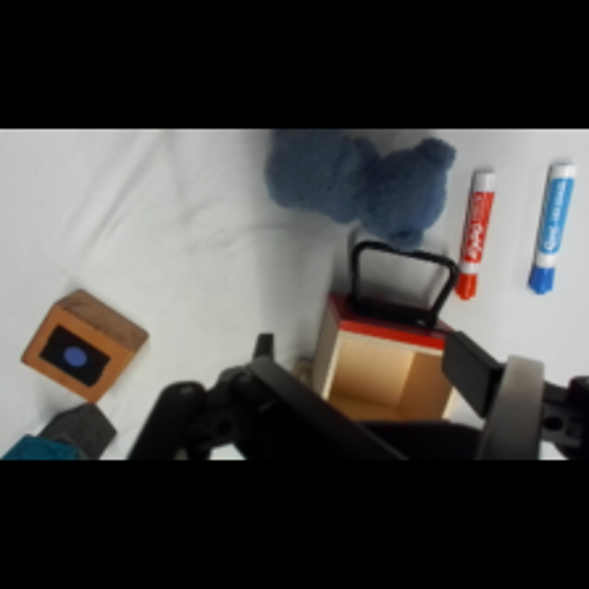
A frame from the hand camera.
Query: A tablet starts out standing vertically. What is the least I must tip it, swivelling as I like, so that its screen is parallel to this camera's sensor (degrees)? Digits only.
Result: 70
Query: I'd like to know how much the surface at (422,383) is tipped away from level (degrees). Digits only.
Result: 84
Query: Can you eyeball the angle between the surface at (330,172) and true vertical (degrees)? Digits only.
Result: 74
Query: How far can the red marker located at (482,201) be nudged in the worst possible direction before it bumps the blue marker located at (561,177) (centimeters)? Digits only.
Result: 5
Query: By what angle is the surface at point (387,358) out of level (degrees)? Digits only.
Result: 5
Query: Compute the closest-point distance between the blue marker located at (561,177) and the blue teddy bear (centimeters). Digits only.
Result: 11
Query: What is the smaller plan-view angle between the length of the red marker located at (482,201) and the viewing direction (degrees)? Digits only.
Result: 3
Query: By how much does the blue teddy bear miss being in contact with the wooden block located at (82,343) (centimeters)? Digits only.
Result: 21
